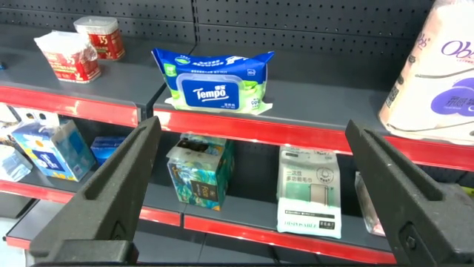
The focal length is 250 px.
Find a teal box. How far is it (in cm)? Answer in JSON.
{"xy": [55, 147], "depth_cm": 68.2}
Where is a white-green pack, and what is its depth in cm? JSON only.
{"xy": [308, 191], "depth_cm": 69.5}
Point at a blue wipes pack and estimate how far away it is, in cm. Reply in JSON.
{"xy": [216, 84], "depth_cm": 38.8}
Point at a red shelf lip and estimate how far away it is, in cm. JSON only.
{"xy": [425, 152], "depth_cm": 39.7}
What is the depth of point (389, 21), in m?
0.54
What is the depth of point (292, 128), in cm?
41.7
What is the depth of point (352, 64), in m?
0.58
